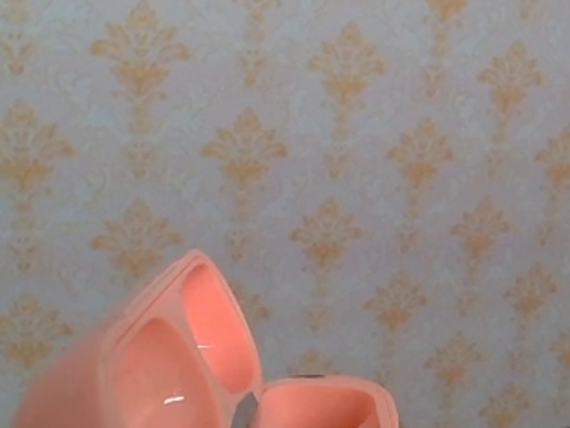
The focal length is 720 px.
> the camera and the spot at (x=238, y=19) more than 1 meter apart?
No
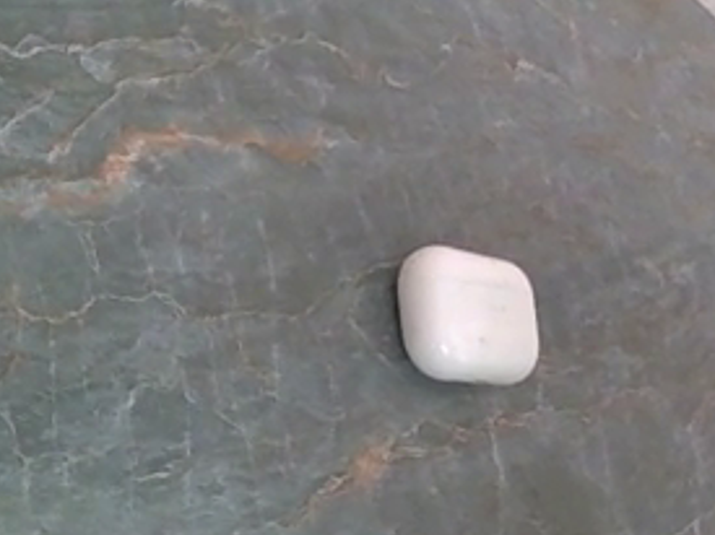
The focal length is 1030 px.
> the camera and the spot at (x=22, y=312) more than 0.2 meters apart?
Yes
